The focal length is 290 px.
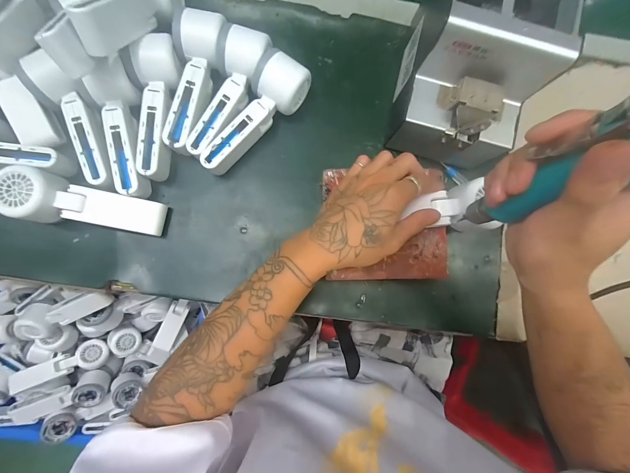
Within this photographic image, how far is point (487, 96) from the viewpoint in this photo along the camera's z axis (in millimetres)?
295

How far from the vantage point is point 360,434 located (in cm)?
31.1

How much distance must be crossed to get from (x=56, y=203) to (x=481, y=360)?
3.379ft

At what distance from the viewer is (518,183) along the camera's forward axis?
20.5cm

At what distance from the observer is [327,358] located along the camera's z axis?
49.1cm

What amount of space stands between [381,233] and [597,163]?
0.151 metres

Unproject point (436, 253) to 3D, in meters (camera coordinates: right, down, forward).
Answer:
(0.143, 0.020, 0.343)

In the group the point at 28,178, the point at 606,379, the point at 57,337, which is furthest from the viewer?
the point at 57,337

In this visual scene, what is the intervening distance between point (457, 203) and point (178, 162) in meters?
0.342

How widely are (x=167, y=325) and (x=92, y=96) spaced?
467 millimetres

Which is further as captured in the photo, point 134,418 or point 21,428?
point 21,428

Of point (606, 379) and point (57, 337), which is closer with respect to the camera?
point (606, 379)

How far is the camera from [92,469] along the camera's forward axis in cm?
21.9

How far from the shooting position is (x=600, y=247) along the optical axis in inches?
7.43

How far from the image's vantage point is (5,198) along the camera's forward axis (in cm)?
30.2

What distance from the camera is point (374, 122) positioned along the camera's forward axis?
39.6 centimetres

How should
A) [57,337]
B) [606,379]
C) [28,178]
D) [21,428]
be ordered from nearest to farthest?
[606,379] < [28,178] < [57,337] < [21,428]

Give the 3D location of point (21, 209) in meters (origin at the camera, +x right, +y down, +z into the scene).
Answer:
(-0.307, -0.028, 0.305)

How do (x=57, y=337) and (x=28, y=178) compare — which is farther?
(x=57, y=337)

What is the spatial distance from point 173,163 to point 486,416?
1.045 m

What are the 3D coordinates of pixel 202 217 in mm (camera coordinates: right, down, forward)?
(-143, -24, 373)

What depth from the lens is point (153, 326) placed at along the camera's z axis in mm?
684

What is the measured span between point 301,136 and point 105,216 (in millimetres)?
254
